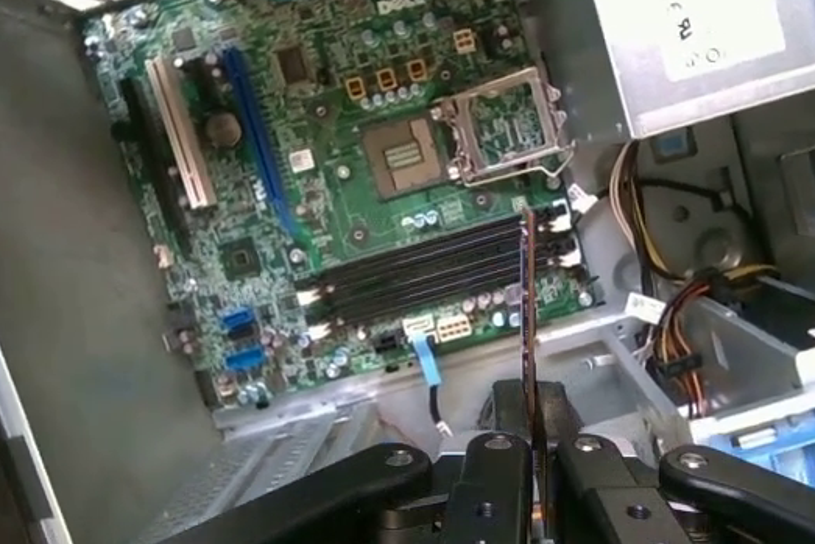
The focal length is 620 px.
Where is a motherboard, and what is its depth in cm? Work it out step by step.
Pixel: (340, 136)
Edge pixels: (145, 219), (557, 106)
Apparent size = √((557 − 145)² + (219 − 106)²) = 427 px
Real size ≈ 24.9 cm
Depth = focal length × real size / apparent size = 620 × 24.9 / 427 = 36.2 cm
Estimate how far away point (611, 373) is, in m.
0.387
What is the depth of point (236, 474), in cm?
32.1
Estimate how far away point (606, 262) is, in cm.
37.7
